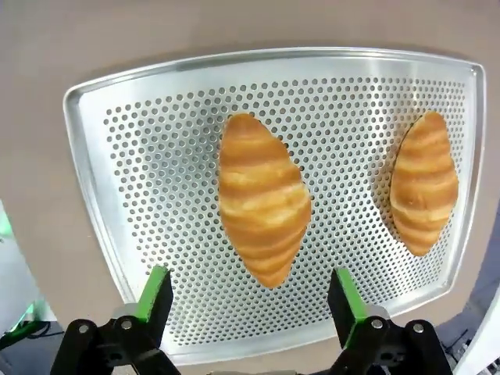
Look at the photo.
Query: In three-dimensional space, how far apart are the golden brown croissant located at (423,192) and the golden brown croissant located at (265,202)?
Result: roughly 14.2 cm
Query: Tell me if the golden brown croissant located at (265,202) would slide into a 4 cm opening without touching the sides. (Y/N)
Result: N
